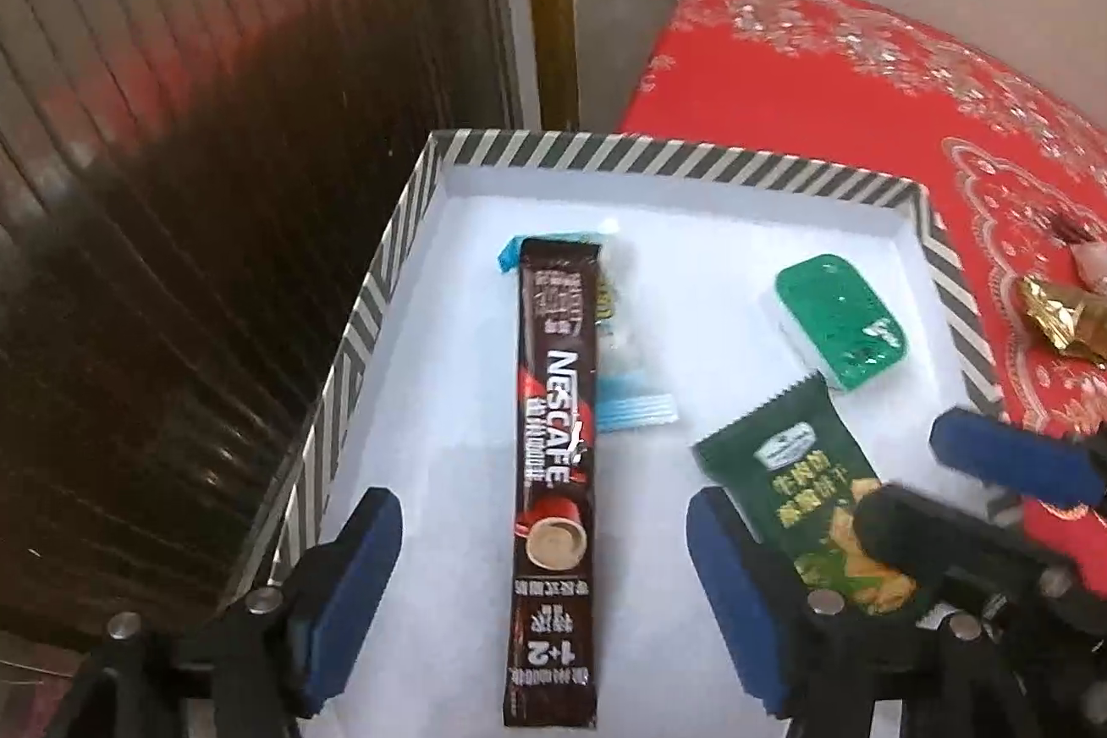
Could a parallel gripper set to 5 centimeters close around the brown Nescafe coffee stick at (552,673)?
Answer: Yes.
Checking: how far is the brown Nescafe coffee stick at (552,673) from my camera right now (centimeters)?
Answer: 12.5 centimeters.
